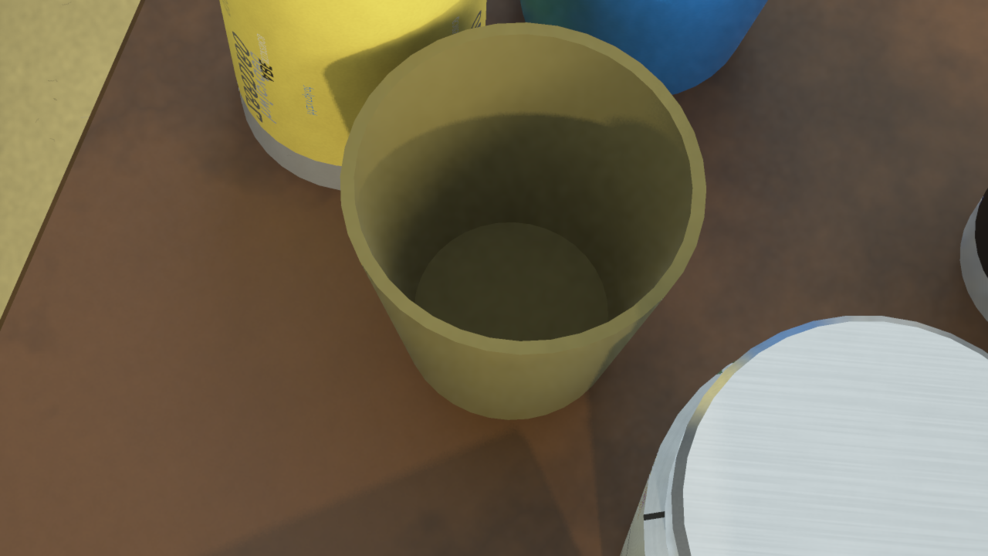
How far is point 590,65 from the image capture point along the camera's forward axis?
41.8cm

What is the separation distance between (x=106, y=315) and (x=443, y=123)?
0.105 meters

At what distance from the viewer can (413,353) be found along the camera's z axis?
17.27 inches

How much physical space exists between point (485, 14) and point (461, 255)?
0.207 feet

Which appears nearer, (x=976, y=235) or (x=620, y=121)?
(x=620, y=121)

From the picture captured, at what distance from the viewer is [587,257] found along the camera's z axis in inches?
18.79

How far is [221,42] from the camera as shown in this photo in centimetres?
50.3

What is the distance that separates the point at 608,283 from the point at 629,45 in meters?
0.060

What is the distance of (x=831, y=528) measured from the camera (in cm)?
34.9

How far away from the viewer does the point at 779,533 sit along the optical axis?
1.142 ft

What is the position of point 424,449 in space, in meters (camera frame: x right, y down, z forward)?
(-0.017, 0.043, 0.461)

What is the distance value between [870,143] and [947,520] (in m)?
0.169

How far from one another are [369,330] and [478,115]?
68mm

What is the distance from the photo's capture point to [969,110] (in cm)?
50.1

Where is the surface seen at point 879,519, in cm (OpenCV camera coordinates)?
(7.3, 4.6, 35.0)

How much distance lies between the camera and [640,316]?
38.9cm

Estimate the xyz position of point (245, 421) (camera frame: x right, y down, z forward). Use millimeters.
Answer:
(-62, 36, 462)

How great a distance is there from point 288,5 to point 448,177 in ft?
0.231

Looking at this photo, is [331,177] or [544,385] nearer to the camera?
[544,385]

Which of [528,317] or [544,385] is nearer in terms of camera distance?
[544,385]

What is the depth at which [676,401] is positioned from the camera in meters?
0.467
